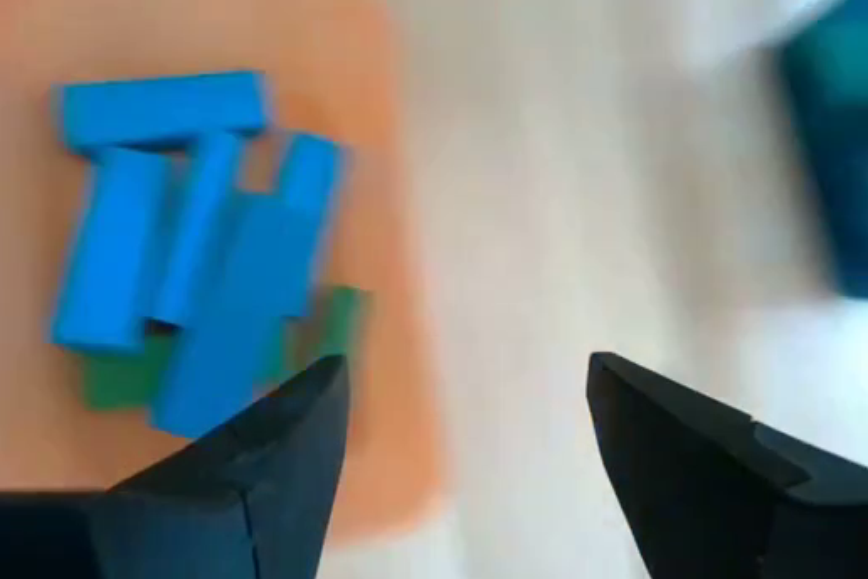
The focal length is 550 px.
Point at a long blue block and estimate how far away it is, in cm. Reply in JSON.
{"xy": [108, 281], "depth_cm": 18.9}
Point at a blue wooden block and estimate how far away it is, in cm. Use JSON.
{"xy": [217, 152], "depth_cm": 20.7}
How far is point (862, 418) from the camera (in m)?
0.320
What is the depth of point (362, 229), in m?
0.244
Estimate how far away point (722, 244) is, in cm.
30.3
